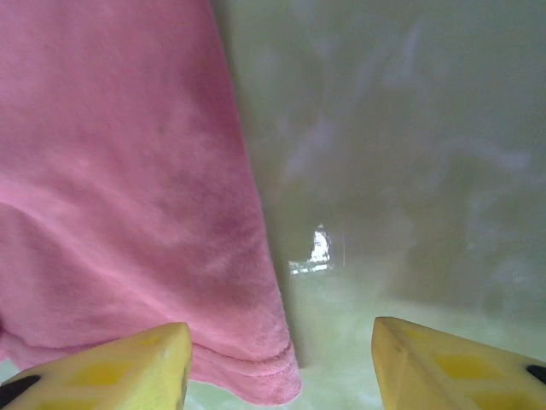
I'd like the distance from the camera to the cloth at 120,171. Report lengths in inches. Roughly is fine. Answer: The z-distance from the camera to the cloth at 120,171 is 4 inches.
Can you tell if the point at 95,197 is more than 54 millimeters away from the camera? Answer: yes
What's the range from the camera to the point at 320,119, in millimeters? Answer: In this image, the depth of the point at 320,119 is roughly 92 millimeters.
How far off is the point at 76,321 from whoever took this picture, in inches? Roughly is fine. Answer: From where the picture was taken, the point at 76,321 is about 5 inches away.
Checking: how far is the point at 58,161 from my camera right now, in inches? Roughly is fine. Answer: From the viewpoint of this photo, the point at 58,161 is 5 inches away.
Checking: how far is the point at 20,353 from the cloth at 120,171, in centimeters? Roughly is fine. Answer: distance from the point at 20,353 to the cloth at 120,171 is roughly 11 centimeters
